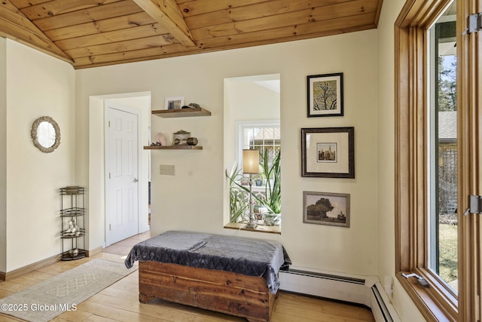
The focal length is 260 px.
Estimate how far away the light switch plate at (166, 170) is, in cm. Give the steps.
Opposite edges: (159, 170), (175, 170)
Real size: about 18.6 cm
Apparent size = 175 - 159 = 16 px
Distance = focal length * real size / apparent size = 260 * 18.6 / 16 = 302.2 cm
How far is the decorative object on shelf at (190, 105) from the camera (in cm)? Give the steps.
Opposite edges: (181, 107), (200, 107)
Real size: about 20.9 cm
Apparent size = 200 - 181 = 19 px
Distance = focal length * real size / apparent size = 260 * 20.9 / 19 = 286.0 cm
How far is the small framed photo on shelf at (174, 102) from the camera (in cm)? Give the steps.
Opposite edges: (164, 103), (184, 102)
Real size: about 22.8 cm
Apparent size = sqrt((184 - 164)^2 + (103 - 102)^2) = 20 px
Distance = focal length * real size / apparent size = 260 * 22.8 / 20 = 296.4 cm
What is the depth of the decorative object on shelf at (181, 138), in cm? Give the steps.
Opposite edges: (173, 135), (190, 135)
Real size: about 19.9 cm
Apparent size = 190 - 173 = 17 px
Distance = focal length * real size / apparent size = 260 * 19.9 / 17 = 304.4 cm
